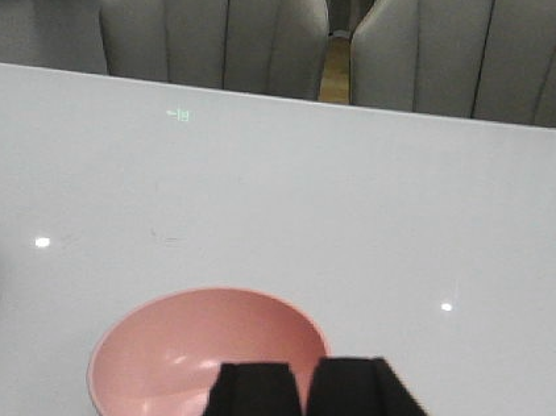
<question>What's the camera depth reading for the spot at [154, 117]? Roughly is fine.</question>
<answer>32 inches.</answer>
<question>Estimate the distance between the camera and the spot at [494, 257]. Roughly is fine.</question>
<answer>22 inches.</answer>
<question>Which is nearer to us in this shot, the spot at [386, 25] or the spot at [269, 378]?</question>
<answer>The spot at [269, 378].</answer>
<question>depth from camera for the spot at [260, 321]
Roughly is fine.</question>
<answer>17 inches.</answer>
<question>what is distance of the spot at [507, 353] to the camera
Roughly is fine.</question>
<answer>18 inches.</answer>
<question>At what distance from the camera does the spot at [542, 199] appear? Roughly is fine.</question>
<answer>26 inches.</answer>
<question>Work out how far the spot at [542, 199] is from the spot at [494, 257]. Roughly is fine.</question>
<answer>5 inches.</answer>
